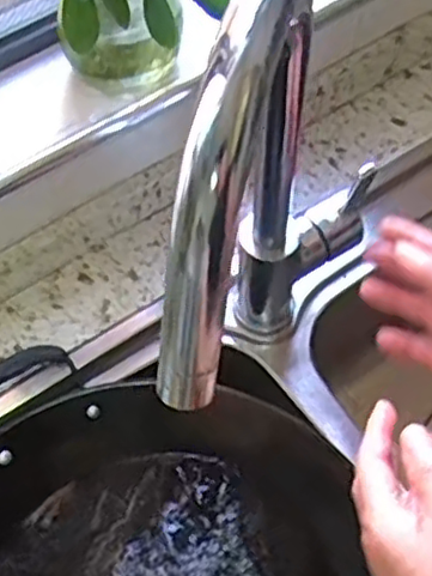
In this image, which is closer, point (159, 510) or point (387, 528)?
point (387, 528)

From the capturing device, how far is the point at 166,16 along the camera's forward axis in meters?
0.466

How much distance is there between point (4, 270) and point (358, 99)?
13.73 inches

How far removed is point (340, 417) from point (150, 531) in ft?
0.537

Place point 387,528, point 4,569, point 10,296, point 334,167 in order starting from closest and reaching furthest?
point 387,528, point 4,569, point 10,296, point 334,167

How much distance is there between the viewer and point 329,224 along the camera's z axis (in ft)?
1.789

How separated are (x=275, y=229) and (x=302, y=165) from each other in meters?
0.175

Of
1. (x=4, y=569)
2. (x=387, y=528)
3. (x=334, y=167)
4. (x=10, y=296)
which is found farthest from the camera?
(x=334, y=167)

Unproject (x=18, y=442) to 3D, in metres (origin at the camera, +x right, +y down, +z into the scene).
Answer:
(-0.145, 0.114, 0.554)

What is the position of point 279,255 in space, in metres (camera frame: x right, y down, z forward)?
(0.042, -0.021, 0.517)

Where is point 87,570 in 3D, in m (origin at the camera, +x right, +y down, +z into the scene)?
(-0.092, 0.203, 0.542)

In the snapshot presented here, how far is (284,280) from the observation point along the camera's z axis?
552 mm

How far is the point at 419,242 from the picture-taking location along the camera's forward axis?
0.454 metres

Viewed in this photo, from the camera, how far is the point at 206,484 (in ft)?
1.885

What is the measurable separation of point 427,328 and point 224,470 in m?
0.193

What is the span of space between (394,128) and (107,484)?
1.278ft

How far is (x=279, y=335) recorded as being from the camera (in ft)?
1.983

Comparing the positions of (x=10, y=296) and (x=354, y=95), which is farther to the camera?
(x=354, y=95)

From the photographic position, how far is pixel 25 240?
581mm

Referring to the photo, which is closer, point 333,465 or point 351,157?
point 333,465

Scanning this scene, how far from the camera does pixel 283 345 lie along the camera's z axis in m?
0.603

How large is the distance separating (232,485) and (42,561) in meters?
0.148

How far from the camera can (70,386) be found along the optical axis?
1.870 feet
